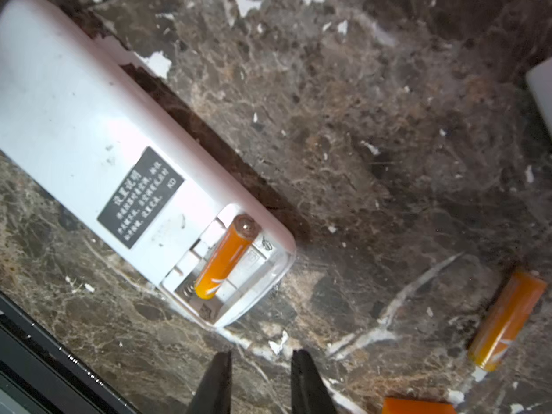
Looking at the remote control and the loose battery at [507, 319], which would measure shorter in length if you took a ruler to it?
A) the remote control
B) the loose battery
B) the loose battery
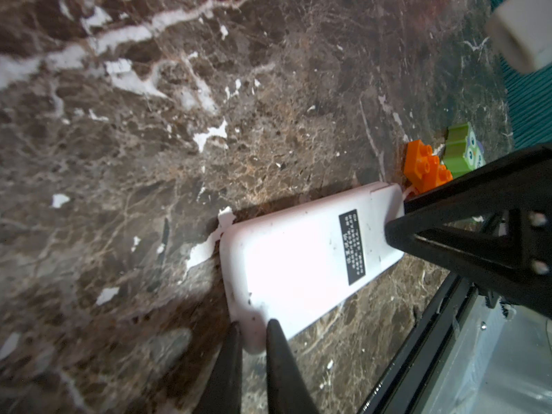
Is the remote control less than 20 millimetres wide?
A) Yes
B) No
B) No
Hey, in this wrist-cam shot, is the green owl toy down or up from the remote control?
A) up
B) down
A) up
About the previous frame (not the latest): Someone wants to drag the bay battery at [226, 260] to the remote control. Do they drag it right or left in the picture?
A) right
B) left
B) left
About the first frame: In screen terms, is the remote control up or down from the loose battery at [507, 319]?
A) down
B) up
B) up
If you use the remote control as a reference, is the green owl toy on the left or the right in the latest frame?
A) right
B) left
A) right
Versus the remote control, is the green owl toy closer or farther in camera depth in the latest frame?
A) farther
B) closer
A) farther
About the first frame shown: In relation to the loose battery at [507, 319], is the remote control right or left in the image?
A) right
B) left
B) left
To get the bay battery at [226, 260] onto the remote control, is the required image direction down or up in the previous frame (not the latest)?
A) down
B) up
B) up
